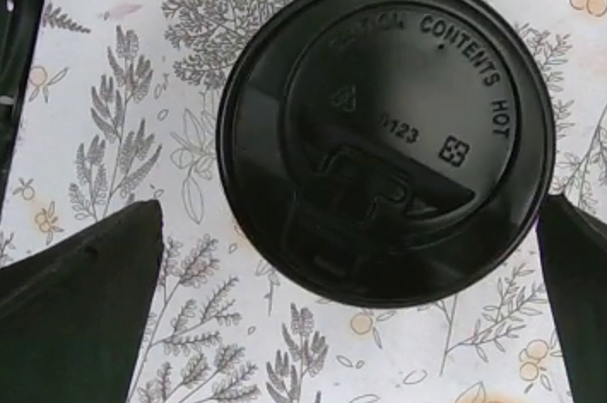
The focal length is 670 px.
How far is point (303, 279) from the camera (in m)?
0.17
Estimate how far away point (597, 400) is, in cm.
11.5
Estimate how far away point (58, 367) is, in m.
0.10
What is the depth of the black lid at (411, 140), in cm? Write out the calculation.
Real size ≈ 8.6 cm
Edges: (218, 140), (553, 140)
Size in pixels = 553 - 218 = 335 px
Depth = focal length * real size / size in pixels = 670 * 8.6 / 335 = 17.2 cm
